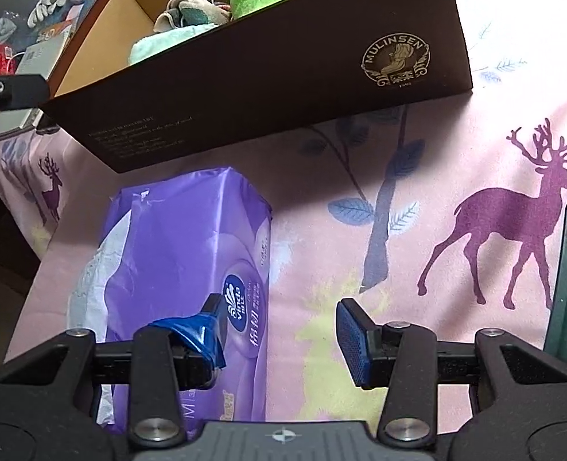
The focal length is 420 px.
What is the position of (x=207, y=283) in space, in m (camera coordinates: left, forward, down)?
(0.037, 0.207, 0.026)

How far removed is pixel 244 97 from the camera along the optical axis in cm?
27.9

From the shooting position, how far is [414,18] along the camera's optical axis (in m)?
0.214

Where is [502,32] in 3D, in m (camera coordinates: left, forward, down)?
(-0.169, 0.273, -0.150)

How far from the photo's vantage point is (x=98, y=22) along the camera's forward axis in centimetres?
37.3

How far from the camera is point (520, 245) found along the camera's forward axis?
0.206 metres

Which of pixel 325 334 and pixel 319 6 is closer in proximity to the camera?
pixel 319 6

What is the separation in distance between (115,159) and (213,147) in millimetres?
98

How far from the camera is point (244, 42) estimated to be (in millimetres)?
230

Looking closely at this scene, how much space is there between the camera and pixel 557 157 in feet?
0.701

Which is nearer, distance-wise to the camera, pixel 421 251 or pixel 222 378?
pixel 222 378

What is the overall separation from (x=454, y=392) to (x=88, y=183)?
0.387 m

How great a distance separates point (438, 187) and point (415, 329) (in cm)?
16.7

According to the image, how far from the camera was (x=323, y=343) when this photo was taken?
9.12 inches

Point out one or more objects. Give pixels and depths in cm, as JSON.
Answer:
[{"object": "pink deer-print cloth", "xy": [488, 148], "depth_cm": 23.8}, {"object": "purple tissue pack", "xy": [182, 263], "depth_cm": 21.5}]

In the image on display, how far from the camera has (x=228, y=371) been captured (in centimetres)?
19.5

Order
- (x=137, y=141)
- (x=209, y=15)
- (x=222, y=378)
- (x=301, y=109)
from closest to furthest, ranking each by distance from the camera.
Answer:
(x=222, y=378) < (x=301, y=109) < (x=137, y=141) < (x=209, y=15)

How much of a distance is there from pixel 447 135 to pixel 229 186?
0.464ft
